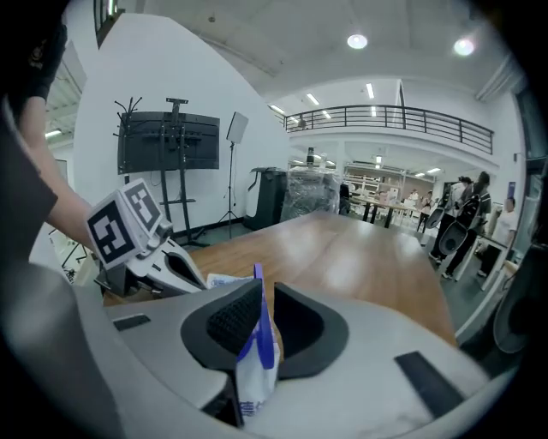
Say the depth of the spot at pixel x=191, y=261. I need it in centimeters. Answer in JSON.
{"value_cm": 18.9}
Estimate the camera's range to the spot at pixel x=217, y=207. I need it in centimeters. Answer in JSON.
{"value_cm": 196.8}
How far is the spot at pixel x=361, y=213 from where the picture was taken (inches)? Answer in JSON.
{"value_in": 150.7}
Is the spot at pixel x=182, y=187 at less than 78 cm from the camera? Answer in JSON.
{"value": false}
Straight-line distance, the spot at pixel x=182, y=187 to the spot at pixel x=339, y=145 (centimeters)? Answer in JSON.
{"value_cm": 409.7}
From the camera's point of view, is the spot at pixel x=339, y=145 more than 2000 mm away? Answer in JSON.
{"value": true}
